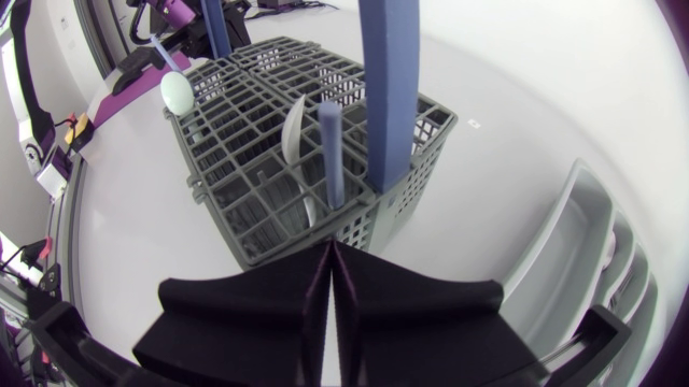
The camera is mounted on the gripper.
Q1. Please compare the point at x=457, y=249 and the spoon near x=177, y=91 and say which is nearer to the camera.
A1. the spoon near x=177, y=91

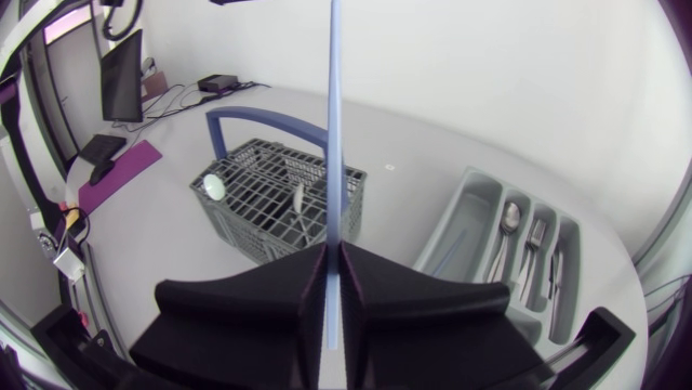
Q2. Please compare the fork near x=532, y=237 and the point at x=305, y=209 and say which is nearer to the camera.
A2. the point at x=305, y=209

